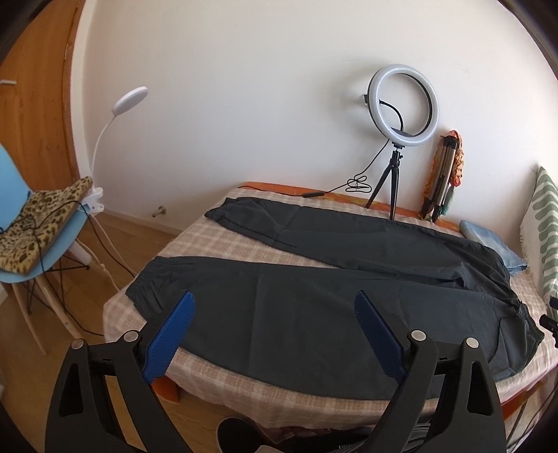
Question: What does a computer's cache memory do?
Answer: It keeps frequently used data close to the processor so it can be reached faster.

Question: Which is at less depth: the point at (x=223, y=380) or pixel (x=361, y=101)? Reply in plain English.
Answer: The point at (x=223, y=380) is nearer.

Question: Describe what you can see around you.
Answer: I'm in a room with pale walls and a wood-look floor, facing a wide surface with a checked cover and dark clothing laid on it. A ring light on a black tripod stands at the back, and a light blue chair with a patterned cushion is on the left. My two black and blue gripper fingers are at the bottom of the view.

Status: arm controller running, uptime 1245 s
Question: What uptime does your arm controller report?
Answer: 1245 s

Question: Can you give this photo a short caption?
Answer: A dark garment lies spread across a checked cover in a room with a ring light.

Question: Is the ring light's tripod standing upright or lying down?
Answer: The tripod is standing upright.

